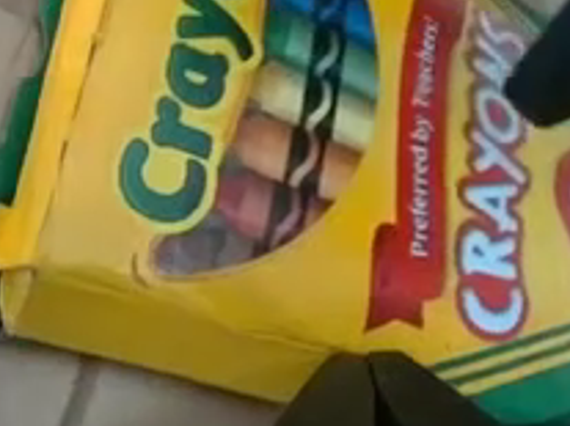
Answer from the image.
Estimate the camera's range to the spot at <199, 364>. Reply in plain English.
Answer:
Measured from the camera, the spot at <199, 364> is 105 mm away.
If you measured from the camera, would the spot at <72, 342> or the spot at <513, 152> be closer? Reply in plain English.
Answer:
Of the spot at <72, 342> and the spot at <513, 152>, the one in front from the camera's view is the spot at <72, 342>.
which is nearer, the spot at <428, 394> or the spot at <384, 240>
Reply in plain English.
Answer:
Of the spot at <428, 394> and the spot at <384, 240>, the shallower in depth is the spot at <428, 394>.
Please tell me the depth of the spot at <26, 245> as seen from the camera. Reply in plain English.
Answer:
The distance from the camera to the spot at <26, 245> is 92 mm.
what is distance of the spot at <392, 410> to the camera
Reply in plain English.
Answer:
From where the picture was taken, the spot at <392, 410> is about 87 mm away.
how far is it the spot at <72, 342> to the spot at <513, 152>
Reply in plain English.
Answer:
A string stretched from the spot at <72, 342> to the spot at <513, 152> would measure 69 mm.
